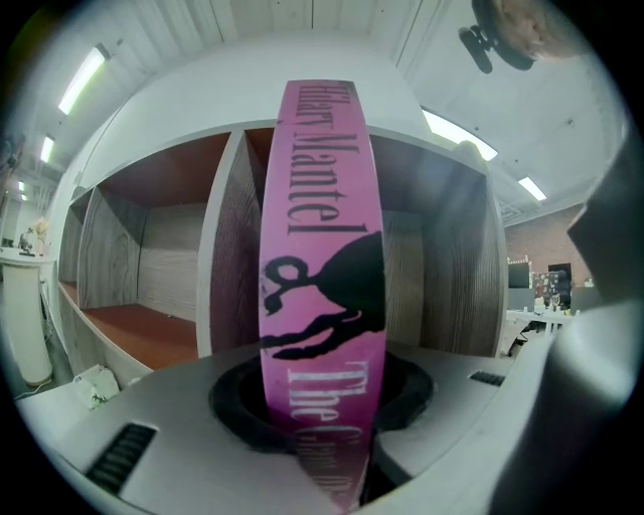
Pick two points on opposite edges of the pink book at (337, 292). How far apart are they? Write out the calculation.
Actual span ~ 4.9 cm
Opposite edges: (259, 296), (383, 291)
Span in the image = sqrt((383 - 259)**2 + (296 - 291)**2) = 124 px
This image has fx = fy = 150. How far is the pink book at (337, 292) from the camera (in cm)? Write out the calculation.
Distance = focal length * actual span / span in the image = 150 * 4.9 / 124 = 5.9 cm
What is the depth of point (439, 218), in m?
0.190
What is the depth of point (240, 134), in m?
0.093
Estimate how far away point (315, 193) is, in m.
0.063
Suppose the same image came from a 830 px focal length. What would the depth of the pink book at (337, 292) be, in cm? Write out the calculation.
Distance = focal length * actual span / span in the image = 830 * 4.9 / 124 = 32.8 cm
